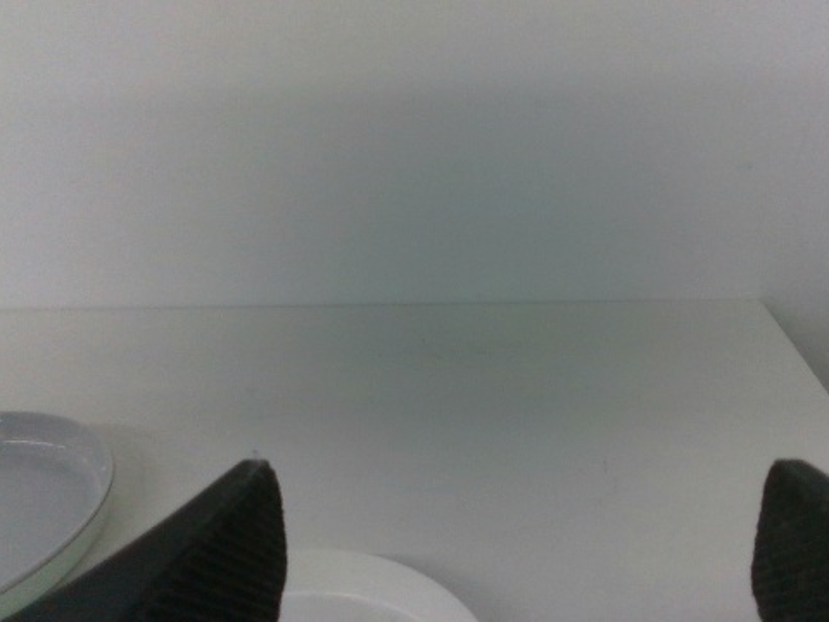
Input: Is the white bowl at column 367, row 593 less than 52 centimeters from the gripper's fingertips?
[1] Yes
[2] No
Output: 1
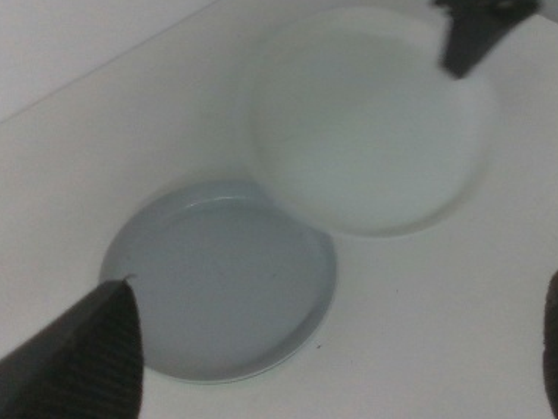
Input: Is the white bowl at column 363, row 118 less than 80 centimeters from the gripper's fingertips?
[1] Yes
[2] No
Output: 1
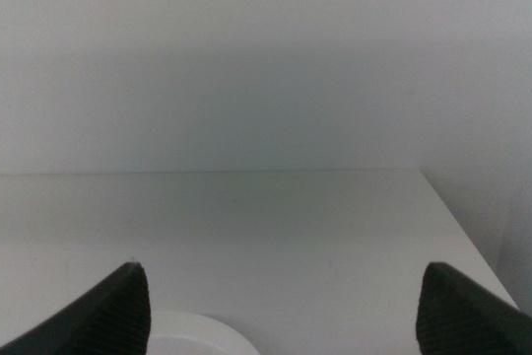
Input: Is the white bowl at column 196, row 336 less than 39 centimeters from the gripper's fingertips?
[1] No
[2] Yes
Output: 2
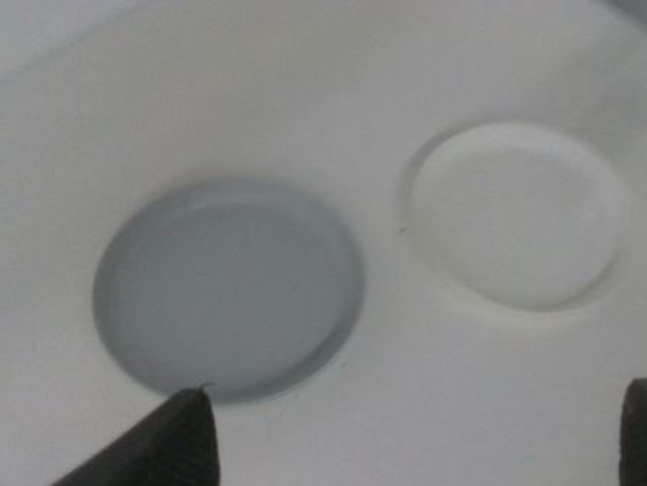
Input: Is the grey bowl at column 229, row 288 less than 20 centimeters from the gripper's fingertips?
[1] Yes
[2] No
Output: 2
